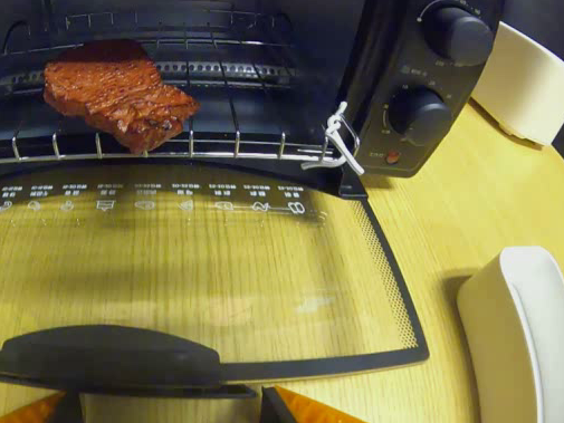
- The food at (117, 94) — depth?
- Around 144 millimeters.
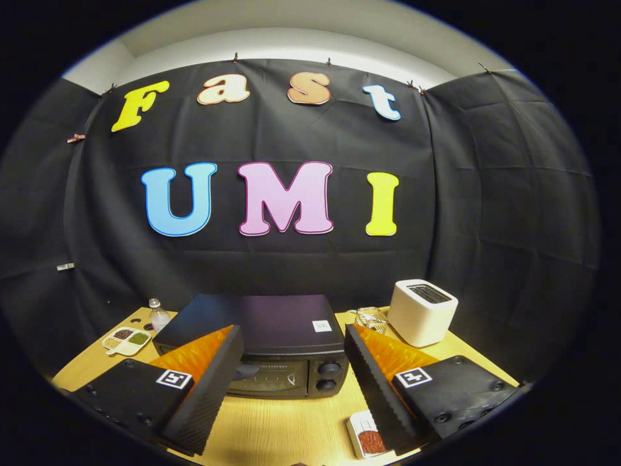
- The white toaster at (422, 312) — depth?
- Around 441 millimeters.
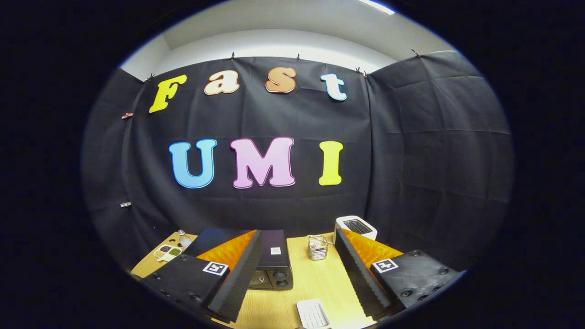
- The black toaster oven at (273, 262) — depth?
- Around 319 millimeters.
